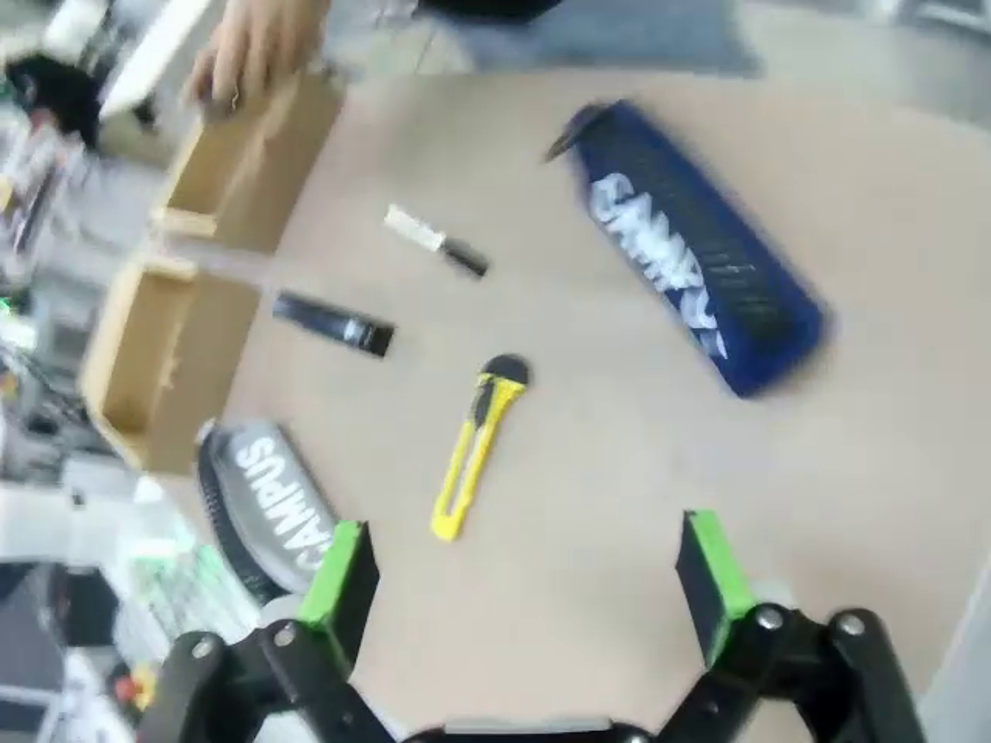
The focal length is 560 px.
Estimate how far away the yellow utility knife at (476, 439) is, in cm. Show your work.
Real size ~ 14.7 cm
Edge pixels: (434, 532), (515, 355)
Apparent size = sqrt((515 - 434)**2 + (532 - 355)**2) = 195 px
Depth = focal length * real size / apparent size = 560 * 14.7 / 195 = 42.2 cm
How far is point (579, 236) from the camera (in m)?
0.414
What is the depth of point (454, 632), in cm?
38.9
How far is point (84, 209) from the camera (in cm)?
388.2
